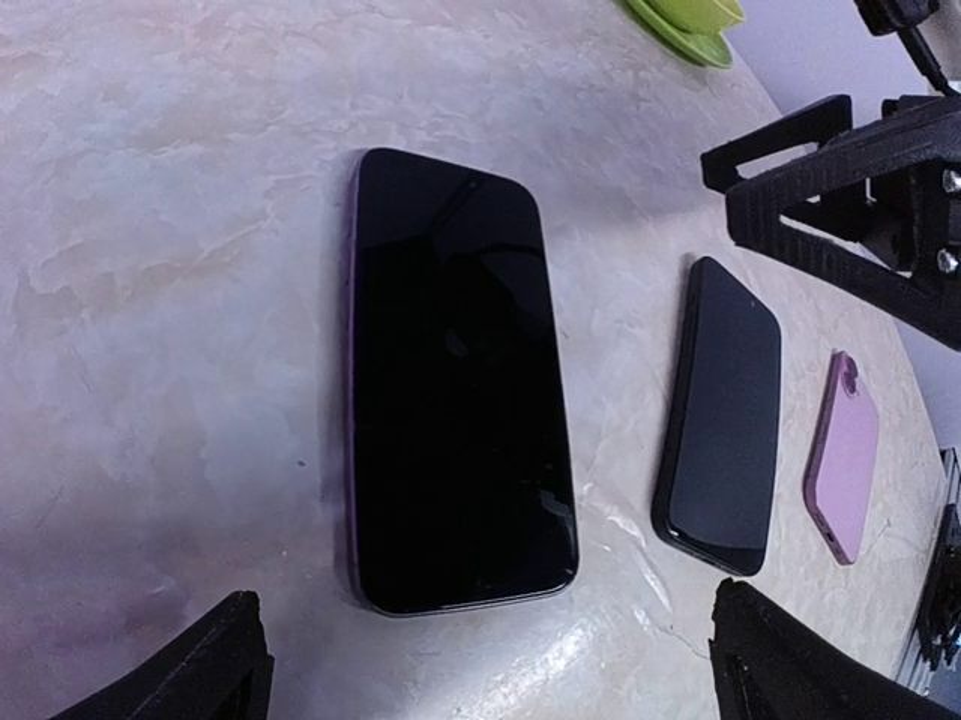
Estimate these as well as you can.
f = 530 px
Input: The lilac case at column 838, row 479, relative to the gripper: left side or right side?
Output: Right.
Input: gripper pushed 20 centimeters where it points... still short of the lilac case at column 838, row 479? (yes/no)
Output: No.
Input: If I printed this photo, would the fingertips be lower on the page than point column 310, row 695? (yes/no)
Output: No.
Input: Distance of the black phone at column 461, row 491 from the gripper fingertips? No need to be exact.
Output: 5 centimeters.
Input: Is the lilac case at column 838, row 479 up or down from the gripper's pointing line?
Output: Down.
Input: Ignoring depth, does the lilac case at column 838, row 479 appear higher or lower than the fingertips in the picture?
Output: Higher.
